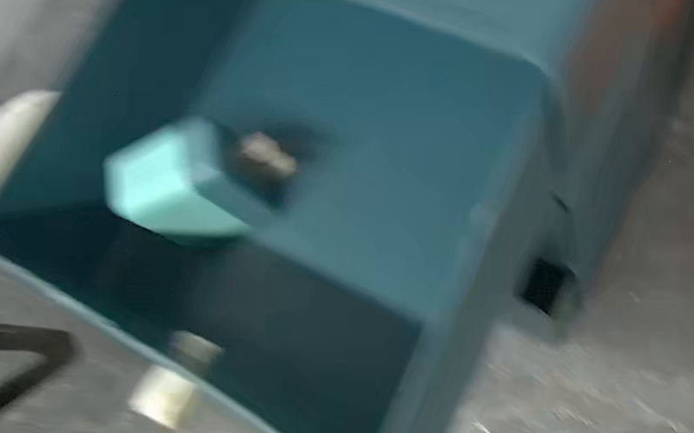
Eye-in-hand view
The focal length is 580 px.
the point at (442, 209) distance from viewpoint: 23 cm
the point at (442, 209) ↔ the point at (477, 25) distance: 8 cm
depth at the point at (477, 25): 18 cm
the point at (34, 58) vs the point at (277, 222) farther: the point at (34, 58)
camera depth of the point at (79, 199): 28 cm
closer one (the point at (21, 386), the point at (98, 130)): the point at (98, 130)
